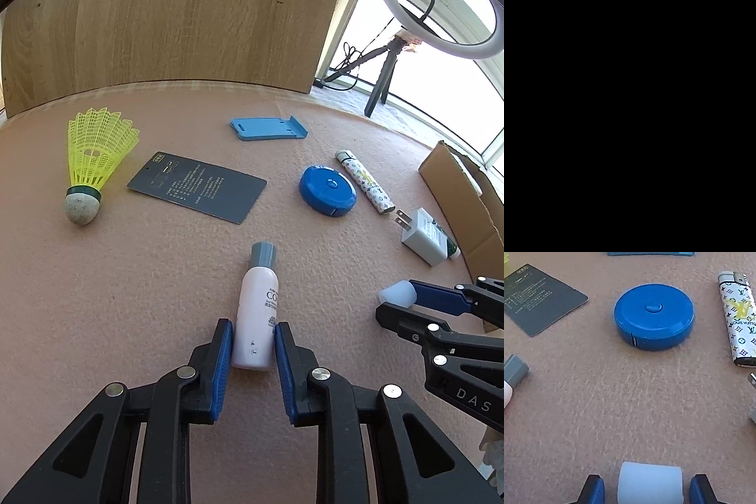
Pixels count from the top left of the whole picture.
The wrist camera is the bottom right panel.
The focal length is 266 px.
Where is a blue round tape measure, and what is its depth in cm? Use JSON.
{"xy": [653, 317], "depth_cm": 15.1}
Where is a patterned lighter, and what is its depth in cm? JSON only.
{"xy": [743, 319], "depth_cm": 15.2}
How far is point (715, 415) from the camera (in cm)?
14.0
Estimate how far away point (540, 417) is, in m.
0.145
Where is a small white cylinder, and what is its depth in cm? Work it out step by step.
Location: (650, 486)
Opposite edges: (618, 483), (682, 490)
Span in the image = sqrt((682 - 618)^2 + (490 - 483)^2) = 64 px
Physical span: about 3.0 cm
Depth = focal length * physical span / span in the image = 266 * 3.0 / 64 = 12.5 cm
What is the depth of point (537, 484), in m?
0.130
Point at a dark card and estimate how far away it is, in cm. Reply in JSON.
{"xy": [536, 299], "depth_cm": 18.3}
